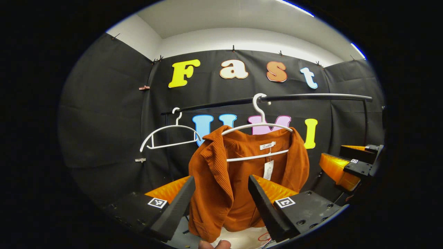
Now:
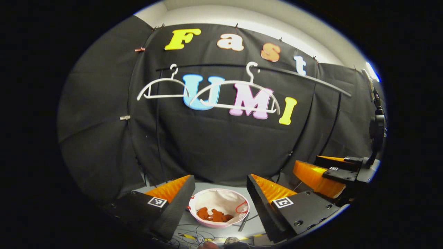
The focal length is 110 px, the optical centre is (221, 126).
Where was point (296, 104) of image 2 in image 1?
[317, 124]
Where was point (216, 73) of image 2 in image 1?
[226, 110]
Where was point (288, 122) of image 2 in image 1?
[312, 145]
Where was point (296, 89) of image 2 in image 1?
[312, 107]
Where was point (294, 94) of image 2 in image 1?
[313, 114]
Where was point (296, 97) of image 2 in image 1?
[315, 116]
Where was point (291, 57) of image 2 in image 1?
[298, 71]
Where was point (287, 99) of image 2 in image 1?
[307, 121]
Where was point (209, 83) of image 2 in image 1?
[221, 121]
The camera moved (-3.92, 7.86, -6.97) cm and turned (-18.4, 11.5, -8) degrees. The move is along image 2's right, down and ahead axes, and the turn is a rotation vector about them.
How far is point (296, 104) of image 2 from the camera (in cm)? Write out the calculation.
Match in image 1: (317, 124)
Lens distortion: too large to triangulate
Depth ≈ 90.2 cm
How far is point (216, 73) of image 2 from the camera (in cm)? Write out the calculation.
Match in image 1: (226, 110)
Lens distortion: too large to triangulate
Depth ≈ 79.7 cm
